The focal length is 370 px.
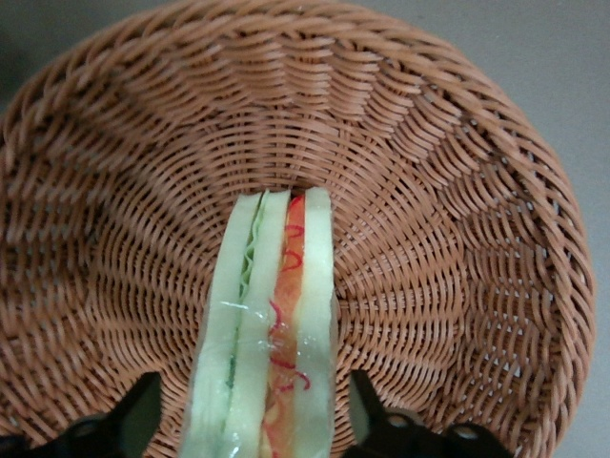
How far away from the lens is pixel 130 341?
0.205m

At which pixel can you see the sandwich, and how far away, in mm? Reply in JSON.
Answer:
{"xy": [272, 324], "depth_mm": 142}

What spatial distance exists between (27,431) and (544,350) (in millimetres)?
252

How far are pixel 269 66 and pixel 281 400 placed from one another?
13.6 centimetres

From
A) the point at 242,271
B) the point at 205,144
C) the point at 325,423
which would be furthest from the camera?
the point at 205,144

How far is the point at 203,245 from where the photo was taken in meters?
0.197

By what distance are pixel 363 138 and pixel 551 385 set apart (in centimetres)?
14.6

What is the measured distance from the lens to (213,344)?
0.459 feet

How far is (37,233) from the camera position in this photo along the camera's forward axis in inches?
6.94

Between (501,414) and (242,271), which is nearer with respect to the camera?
(242,271)

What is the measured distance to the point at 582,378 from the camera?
16.6 centimetres

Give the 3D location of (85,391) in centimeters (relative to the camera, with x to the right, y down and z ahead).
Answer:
(-12.1, 8.6, 20.1)

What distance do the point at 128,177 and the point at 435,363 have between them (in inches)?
7.65

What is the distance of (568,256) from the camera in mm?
161

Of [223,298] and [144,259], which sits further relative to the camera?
[144,259]

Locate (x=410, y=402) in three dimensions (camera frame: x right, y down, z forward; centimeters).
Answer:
(5.9, 9.7, 21.3)

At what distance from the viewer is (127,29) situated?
14.1 centimetres

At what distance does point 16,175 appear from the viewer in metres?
0.158
